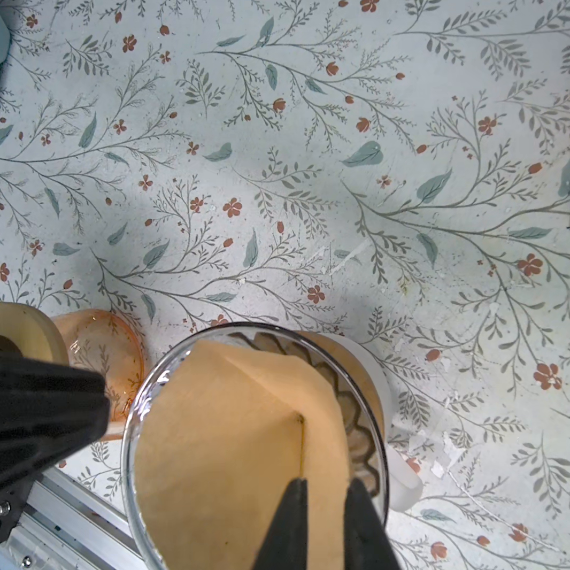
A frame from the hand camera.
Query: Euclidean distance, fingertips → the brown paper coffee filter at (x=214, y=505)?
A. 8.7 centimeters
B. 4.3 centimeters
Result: A
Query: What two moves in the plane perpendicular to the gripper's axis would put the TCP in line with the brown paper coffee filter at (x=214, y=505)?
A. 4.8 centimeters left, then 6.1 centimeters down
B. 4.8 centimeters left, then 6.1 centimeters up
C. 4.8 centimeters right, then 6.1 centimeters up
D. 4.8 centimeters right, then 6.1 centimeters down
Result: A
